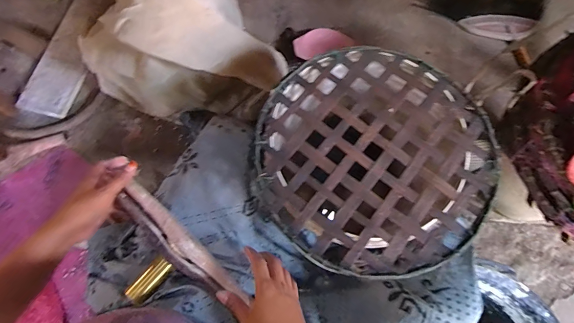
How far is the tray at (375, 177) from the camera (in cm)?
50.8
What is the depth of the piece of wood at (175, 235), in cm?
51.4
